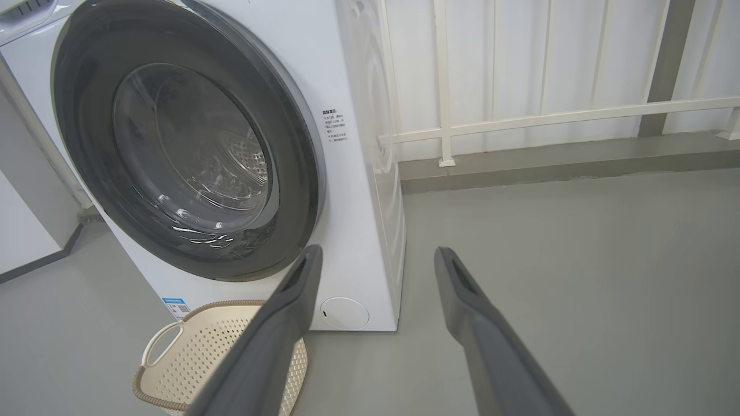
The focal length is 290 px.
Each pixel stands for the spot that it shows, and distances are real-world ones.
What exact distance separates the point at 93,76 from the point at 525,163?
3.943 ft

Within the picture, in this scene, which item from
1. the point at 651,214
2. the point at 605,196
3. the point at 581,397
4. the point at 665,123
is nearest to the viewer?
the point at 581,397

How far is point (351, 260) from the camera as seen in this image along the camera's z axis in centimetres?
50.8

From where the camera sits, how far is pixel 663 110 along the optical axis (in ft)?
3.141

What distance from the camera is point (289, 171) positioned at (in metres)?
0.409

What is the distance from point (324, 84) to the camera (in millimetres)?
377

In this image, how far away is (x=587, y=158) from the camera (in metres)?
1.015

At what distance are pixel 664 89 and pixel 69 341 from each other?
2054mm

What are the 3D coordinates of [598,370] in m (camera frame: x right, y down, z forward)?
(0.383, 0.275, 0.457)

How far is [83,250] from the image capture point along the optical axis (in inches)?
49.47

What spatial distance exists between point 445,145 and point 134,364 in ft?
3.763

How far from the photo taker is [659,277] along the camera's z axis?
1.940ft

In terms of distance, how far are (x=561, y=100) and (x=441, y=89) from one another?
45.2cm

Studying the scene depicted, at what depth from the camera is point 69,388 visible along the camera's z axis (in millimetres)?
628

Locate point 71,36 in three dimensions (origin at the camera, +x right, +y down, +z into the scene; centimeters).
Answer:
(-41.1, -23.6, 36.9)

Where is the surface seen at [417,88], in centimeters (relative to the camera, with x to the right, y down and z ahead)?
(18.4, -43.8, 105.9)

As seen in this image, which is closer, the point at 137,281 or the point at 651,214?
the point at 651,214

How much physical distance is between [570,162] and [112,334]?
1553mm

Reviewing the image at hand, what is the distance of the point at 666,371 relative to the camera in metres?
0.427

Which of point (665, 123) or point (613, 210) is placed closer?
point (613, 210)

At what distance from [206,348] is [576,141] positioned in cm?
142.0

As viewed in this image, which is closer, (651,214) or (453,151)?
(651,214)

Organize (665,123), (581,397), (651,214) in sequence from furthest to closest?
1. (665,123)
2. (651,214)
3. (581,397)
